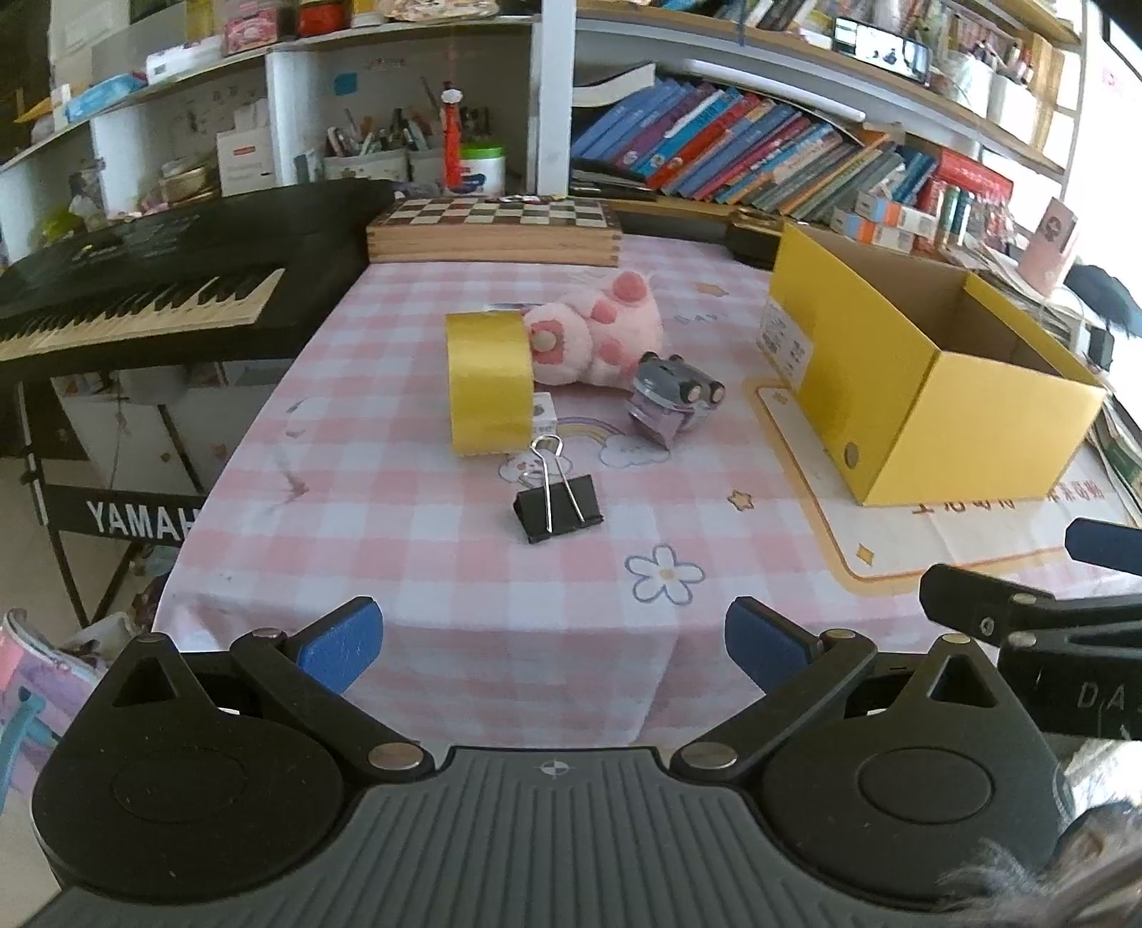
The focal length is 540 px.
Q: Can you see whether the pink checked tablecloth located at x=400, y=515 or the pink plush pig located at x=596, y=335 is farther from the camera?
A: the pink plush pig
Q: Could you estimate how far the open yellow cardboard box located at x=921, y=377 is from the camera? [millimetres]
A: 239 mm
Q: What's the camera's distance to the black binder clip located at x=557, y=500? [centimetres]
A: 27.8 cm
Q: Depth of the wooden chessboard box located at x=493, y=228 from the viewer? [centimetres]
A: 54.0 cm
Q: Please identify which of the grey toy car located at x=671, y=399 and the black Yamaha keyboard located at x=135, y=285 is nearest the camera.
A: the grey toy car
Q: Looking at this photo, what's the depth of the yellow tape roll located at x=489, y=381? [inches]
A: 10.5 in
